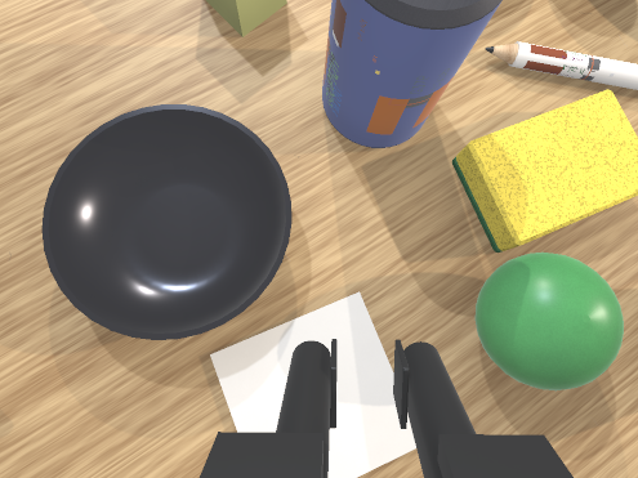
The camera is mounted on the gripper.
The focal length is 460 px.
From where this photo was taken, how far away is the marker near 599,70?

About 274 mm from the camera.

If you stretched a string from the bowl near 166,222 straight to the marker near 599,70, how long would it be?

~276 mm

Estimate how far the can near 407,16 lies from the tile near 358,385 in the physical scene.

Around 180 mm, point to point.

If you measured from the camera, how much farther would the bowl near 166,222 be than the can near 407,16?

It's 100 mm farther away.

